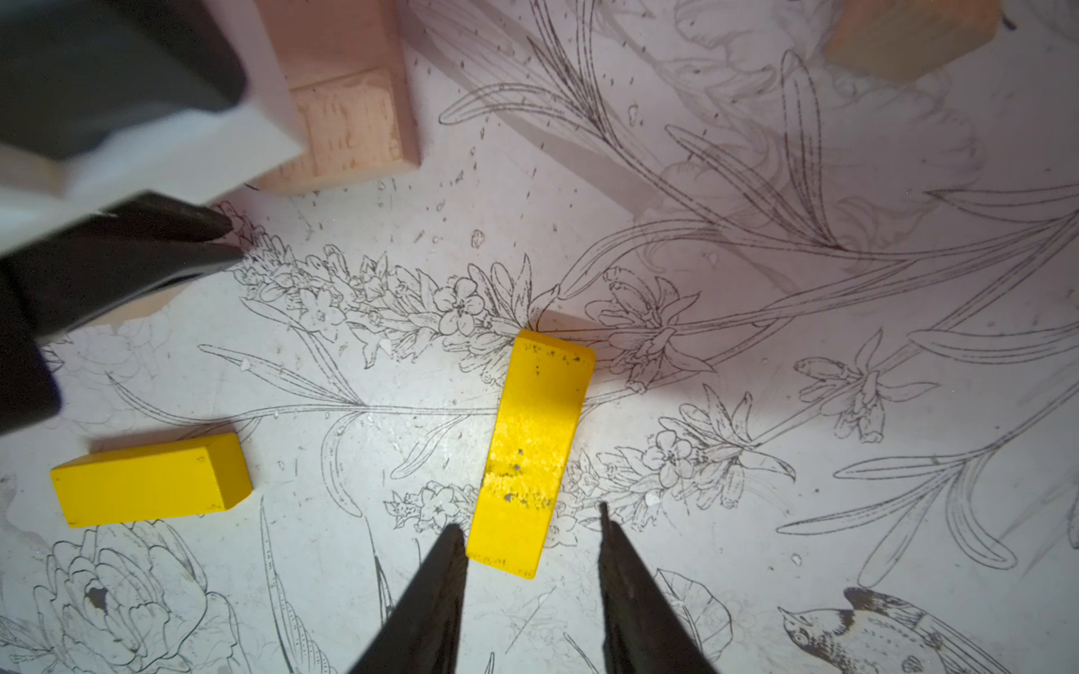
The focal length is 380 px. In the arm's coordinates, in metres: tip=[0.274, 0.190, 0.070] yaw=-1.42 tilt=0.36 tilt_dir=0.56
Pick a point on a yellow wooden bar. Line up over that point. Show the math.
Yellow wooden bar: pixel (532, 443)
Where the gripper would land: (553, 456)
Gap right in the image ≈ -0.007 m
Gap up in the image ≈ 0.004 m
Image right, in the arm's axes = (cos(yaw), sin(yaw)) = (cos(-1.42), sin(-1.42)) = (0.150, -0.989)
Image up, in the arm's axes = (-sin(yaw), cos(yaw)) = (0.989, 0.150)
Move = gap right × image right + gap up × image up = -0.007 × (0.150, -0.989) + 0.004 × (0.989, 0.150) = (0.003, 0.008) m
New position = tip + move = (0.274, 0.190) + (0.003, 0.008) = (0.277, 0.198) m
Length of the move = √(0.003² + 0.008²) = 0.009 m
Already lined up (within 0.02 m)? 0.009 < 0.02, so yes
